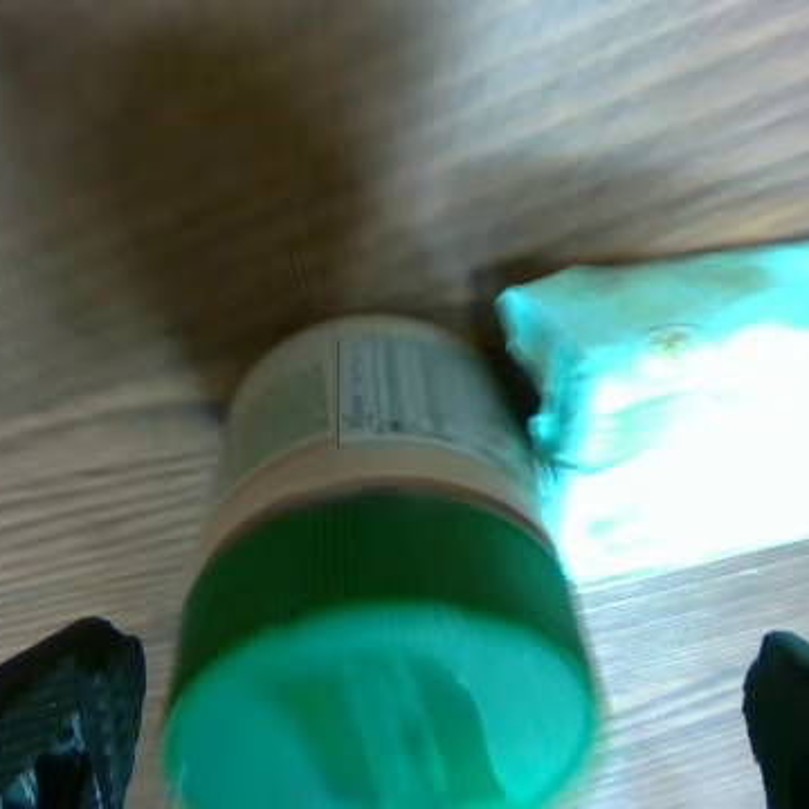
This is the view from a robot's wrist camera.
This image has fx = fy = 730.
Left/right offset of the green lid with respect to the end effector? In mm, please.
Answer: Left by 6 mm
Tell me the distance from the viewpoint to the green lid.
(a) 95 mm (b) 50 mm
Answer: (a)
